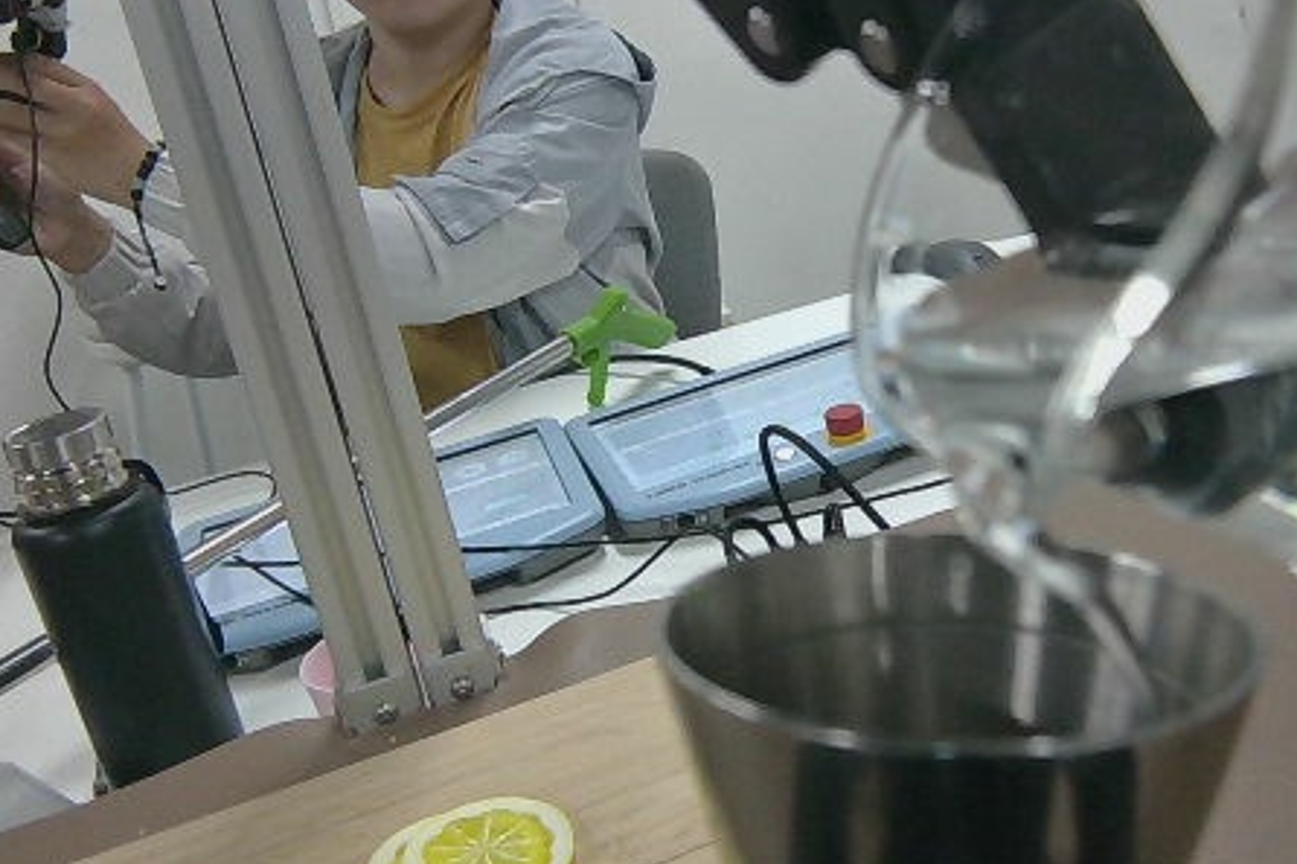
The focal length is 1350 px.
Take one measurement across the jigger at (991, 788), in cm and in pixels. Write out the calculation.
True size ≈ 6.2 cm
Opposite edges: (702, 788), (1217, 788)
Size in pixels = 1217 - 702 = 515 px
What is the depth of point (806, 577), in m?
0.219
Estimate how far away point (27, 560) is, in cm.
67.0
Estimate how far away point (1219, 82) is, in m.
0.169
